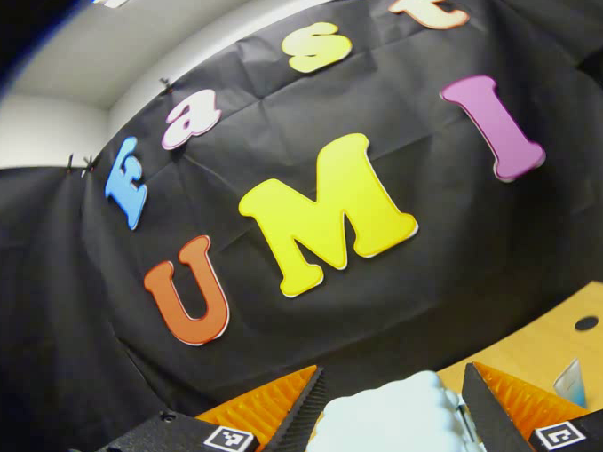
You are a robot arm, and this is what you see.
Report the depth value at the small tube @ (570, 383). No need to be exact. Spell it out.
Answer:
thirteen centimetres
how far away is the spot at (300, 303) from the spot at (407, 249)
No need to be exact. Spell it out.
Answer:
twenty-seven centimetres
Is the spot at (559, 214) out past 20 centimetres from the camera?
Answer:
yes
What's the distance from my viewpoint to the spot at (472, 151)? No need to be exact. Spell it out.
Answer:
fifty centimetres
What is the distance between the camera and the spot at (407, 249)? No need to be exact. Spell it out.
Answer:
fifty-four centimetres
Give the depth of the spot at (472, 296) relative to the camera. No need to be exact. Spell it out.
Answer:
forty-nine centimetres
